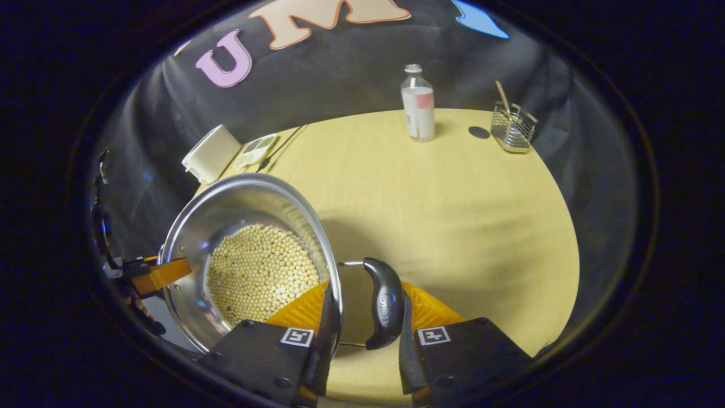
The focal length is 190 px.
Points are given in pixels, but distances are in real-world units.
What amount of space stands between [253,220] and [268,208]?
4.5 centimetres

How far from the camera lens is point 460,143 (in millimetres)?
285

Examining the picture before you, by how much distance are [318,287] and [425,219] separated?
0.155 metres

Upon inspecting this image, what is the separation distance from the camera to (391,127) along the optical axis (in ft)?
1.161

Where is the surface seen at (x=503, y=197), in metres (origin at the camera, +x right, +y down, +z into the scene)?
(0.202, -0.018, 0.205)

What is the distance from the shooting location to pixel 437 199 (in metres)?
0.230

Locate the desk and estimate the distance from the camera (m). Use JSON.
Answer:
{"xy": [453, 210], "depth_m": 0.215}

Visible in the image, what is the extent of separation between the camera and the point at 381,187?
0.261 m

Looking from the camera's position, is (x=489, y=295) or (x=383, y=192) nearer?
(x=489, y=295)

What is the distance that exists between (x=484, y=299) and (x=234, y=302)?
0.302 m

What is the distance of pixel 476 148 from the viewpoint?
10.62 inches

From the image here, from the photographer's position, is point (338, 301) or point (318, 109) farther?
point (318, 109)

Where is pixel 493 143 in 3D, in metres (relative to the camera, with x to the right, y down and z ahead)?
(0.257, -0.147, 0.269)

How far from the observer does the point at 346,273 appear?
7.59 inches

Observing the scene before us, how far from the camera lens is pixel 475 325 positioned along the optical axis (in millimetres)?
56

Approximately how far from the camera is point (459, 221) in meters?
0.204

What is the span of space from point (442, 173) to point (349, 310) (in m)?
0.245

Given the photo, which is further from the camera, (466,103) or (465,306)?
(466,103)
